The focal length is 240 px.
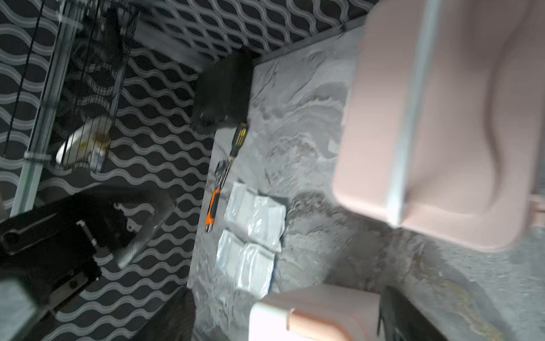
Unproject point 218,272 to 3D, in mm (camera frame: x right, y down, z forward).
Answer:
(-136, 245, 637)

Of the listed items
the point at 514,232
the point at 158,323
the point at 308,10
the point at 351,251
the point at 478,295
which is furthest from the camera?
the point at 308,10

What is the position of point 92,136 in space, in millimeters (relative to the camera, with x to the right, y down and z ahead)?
(-375, -68, 530)

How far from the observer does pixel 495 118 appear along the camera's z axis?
157 millimetres

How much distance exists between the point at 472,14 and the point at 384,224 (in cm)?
25.7

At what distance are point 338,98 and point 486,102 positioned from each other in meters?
0.297

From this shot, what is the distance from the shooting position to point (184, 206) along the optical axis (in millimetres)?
808

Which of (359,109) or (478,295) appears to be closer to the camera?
(359,109)

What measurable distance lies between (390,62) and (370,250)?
25.6cm

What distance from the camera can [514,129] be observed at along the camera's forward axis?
0.150 meters

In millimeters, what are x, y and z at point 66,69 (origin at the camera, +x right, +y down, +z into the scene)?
(-479, -220, 593)

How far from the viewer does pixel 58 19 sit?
578mm

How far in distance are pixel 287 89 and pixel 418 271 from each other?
42.3cm

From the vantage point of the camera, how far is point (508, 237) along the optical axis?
15.0cm

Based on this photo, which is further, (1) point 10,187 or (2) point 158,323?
(1) point 10,187

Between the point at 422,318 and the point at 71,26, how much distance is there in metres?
0.803

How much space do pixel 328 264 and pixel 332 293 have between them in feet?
0.235

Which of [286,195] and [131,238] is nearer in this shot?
[131,238]

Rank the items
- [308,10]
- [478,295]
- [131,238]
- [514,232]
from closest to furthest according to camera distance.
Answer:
[514,232]
[131,238]
[478,295]
[308,10]

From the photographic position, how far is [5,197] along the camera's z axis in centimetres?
55.3

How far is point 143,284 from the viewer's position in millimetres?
750

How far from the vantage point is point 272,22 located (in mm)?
549

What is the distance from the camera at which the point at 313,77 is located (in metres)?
0.502
